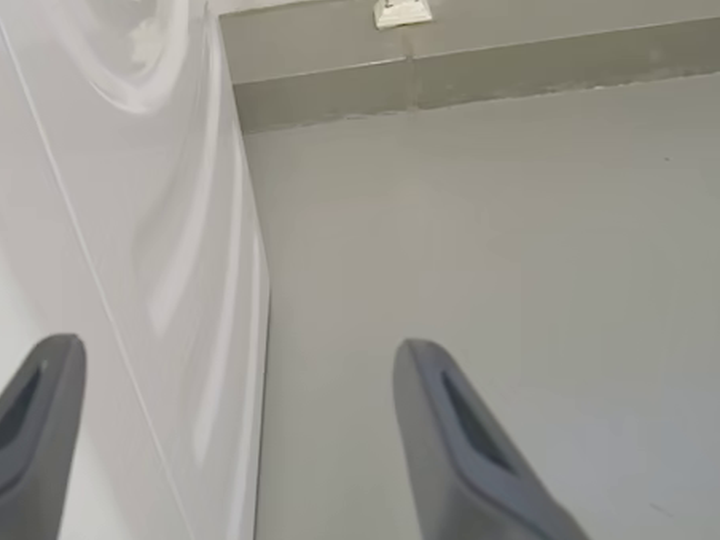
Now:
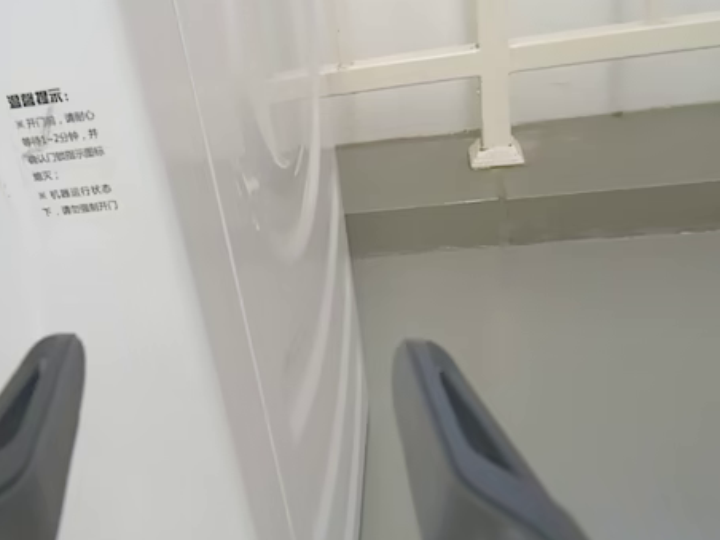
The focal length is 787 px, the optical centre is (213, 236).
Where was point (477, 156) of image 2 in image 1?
[382, 15]
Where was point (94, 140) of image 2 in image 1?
out of view
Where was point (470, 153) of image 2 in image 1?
[375, 12]
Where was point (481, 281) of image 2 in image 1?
[388, 149]
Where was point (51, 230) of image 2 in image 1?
out of view
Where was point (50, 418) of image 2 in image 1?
on the gripper
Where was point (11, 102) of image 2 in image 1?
out of view
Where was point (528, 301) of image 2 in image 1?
[437, 168]
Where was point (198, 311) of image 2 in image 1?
out of view
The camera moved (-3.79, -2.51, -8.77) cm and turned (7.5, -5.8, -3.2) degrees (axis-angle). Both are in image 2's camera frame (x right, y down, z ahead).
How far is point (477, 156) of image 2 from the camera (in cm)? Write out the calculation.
In image 1: (382, 15)
Lens distortion: small
Corrected for the turn = (382, 15) rotated by (-7.5, 5.8, 3.2) degrees = (471, 130)
Shift in y = 130 - 156 = -26 px
Pixels from centre = 130 - 236 = -106 px
Depth = (focal length * move down - pixels from centre * move ahead) / shift = (787 * (-2.51) - (-106) * (-8.77)) / (-26) = (-1975.37 - 929.62) / (-26) = -2904.99 / (-26) = 111.7 cm
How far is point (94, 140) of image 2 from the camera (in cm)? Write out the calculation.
In image 1: out of view, so can't triangulate
Depth by eye ≈ 26.2 cm
